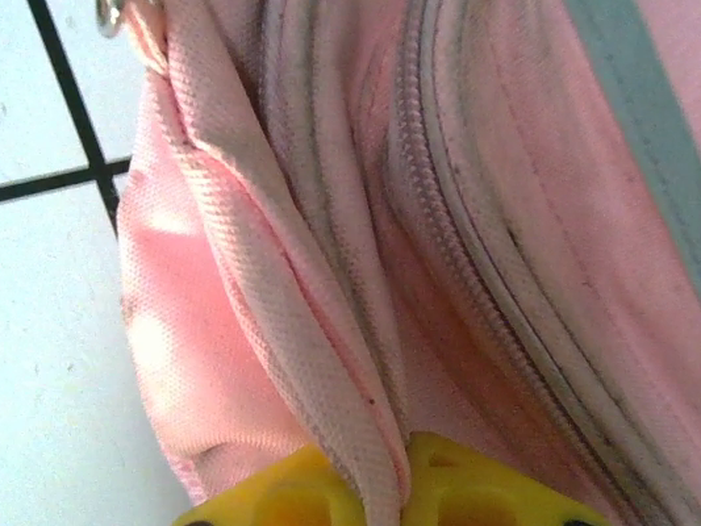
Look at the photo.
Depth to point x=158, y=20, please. 0.083 meters
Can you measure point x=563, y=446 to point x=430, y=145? 0.075 meters
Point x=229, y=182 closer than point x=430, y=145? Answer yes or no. yes
